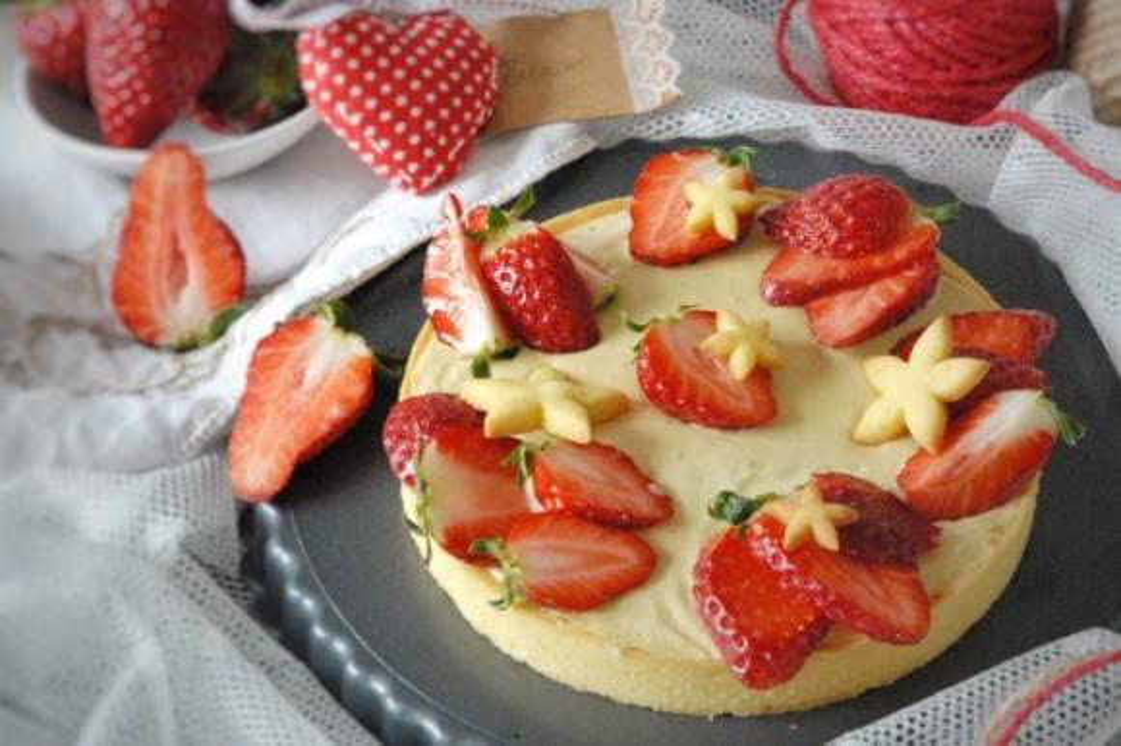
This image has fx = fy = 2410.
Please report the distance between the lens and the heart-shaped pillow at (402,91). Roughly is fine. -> 77 cm
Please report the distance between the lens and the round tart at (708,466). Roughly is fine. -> 66 cm
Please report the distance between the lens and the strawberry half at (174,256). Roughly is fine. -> 80 cm
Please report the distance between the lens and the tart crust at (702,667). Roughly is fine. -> 62 cm
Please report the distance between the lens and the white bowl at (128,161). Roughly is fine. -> 82 cm
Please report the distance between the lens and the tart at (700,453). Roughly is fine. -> 66 cm
